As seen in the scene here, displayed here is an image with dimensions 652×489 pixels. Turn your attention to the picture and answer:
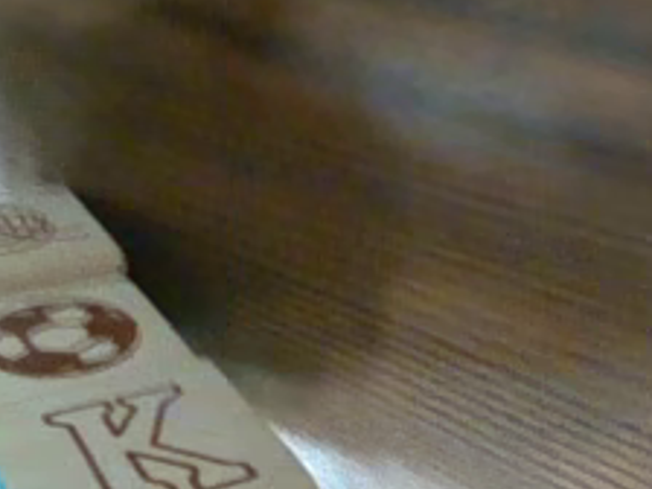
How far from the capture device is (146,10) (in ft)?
0.463

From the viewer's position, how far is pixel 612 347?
0.104 m

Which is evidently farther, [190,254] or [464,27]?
[190,254]

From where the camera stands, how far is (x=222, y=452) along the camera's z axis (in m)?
0.102

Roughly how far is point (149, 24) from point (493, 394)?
74mm

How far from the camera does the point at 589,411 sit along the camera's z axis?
0.353 ft

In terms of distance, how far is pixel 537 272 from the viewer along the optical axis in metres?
0.108

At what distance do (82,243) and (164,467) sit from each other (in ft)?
0.175

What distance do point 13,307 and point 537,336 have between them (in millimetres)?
69

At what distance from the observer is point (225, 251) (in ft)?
0.466

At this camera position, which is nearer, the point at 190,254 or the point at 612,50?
the point at 612,50

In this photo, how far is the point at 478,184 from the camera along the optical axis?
0.110 m

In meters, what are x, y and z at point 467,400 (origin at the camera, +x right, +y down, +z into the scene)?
(0.017, 0.019, 0.118)

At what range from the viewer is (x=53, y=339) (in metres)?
0.120

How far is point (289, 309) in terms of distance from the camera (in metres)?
0.136

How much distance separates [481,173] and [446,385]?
0.028 m

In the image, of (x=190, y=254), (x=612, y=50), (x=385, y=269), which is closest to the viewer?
(x=612, y=50)

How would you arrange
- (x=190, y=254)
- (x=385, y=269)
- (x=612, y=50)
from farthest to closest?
(x=190, y=254), (x=385, y=269), (x=612, y=50)

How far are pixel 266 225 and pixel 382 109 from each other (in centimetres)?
2.7

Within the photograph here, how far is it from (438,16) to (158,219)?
2.46 inches

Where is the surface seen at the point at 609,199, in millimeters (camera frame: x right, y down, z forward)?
(28, -4, 100)

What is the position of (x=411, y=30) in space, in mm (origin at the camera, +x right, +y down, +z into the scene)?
(9, -24, 111)
